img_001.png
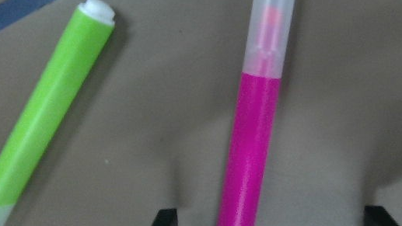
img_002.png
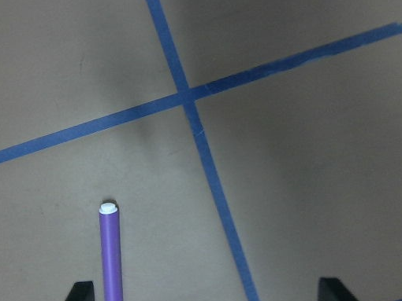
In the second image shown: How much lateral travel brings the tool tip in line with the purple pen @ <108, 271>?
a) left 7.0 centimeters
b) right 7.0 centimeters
a) left 7.0 centimeters

